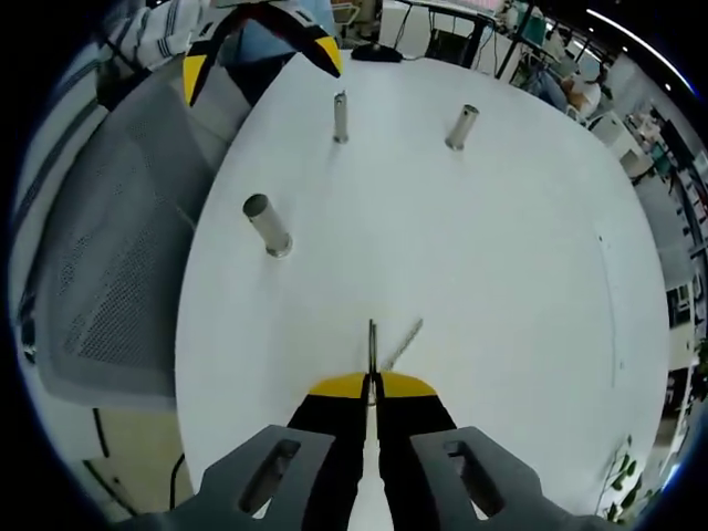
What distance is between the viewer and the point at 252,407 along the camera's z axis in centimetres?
15.3

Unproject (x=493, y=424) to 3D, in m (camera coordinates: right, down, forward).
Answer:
(0.119, 0.145, 0.158)

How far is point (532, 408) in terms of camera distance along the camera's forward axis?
16.2 centimetres

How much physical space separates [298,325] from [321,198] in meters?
0.122

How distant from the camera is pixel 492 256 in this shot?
0.213 m

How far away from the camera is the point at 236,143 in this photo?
0.801 ft

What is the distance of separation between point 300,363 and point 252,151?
9.79 inches

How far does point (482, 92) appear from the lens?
343mm

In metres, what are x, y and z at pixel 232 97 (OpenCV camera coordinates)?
(-0.200, -0.256, 0.236)

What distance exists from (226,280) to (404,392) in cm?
18.0

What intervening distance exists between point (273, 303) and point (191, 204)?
0.583 feet

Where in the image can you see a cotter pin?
(372,345)

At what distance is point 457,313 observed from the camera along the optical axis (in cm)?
19.1

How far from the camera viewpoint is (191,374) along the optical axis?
0.506 feet

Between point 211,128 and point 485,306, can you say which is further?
point 211,128

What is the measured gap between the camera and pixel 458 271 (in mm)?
205

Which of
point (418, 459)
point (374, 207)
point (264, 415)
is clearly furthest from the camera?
point (374, 207)

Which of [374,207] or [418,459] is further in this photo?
[374,207]
